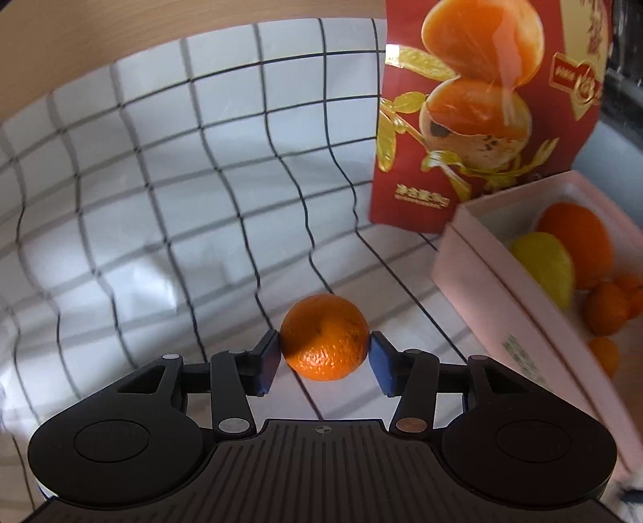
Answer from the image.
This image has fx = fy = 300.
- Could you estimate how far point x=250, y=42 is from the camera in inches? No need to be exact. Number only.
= 6
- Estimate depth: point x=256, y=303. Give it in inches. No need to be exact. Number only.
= 8
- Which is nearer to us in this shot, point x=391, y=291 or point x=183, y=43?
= point x=183, y=43
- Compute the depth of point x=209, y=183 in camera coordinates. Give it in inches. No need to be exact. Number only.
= 7
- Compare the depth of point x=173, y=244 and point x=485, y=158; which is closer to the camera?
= point x=173, y=244
